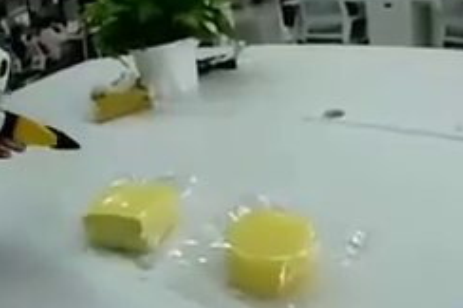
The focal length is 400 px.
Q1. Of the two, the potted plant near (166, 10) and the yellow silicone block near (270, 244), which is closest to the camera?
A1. yellow silicone block

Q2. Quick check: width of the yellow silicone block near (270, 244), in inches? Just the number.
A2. 2.9

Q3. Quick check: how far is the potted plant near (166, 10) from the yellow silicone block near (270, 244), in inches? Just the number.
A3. 26.4

